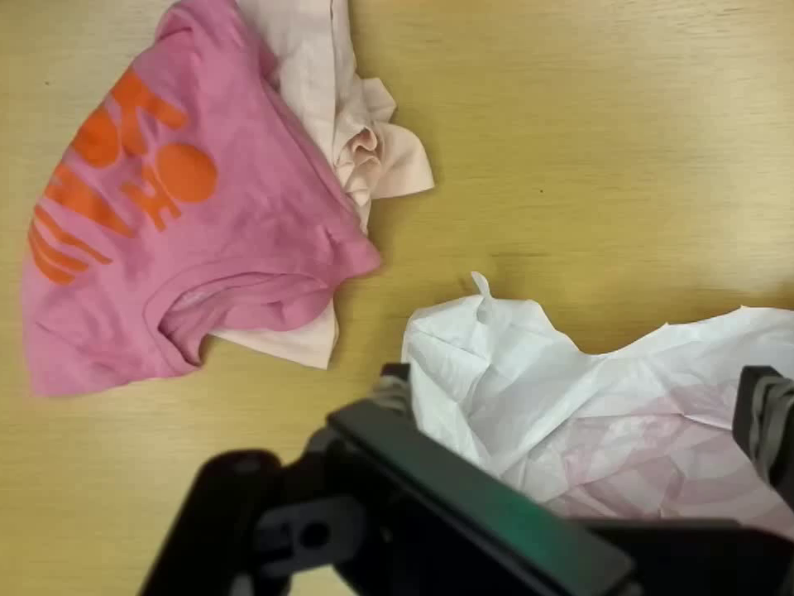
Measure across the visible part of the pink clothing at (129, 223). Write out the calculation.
Real size ≈ 20.5 cm
Edges: (22, 281), (302, 131)
Size in pixels = √((302 − 22)² + (281 − 131)²) = 318 px
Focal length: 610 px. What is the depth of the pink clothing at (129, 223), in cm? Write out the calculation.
Depth = focal length × real size ÷ size in pixels = 610 × 20.5 ÷ 318 = 39.3 cm
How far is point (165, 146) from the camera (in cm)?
35.1
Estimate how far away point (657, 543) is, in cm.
9.1
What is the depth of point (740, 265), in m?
0.431
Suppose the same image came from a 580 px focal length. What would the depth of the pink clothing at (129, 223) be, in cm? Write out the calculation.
Depth = focal length × real size ÷ size in pixels = 580 × 20.5 ÷ 318 = 37.4 cm
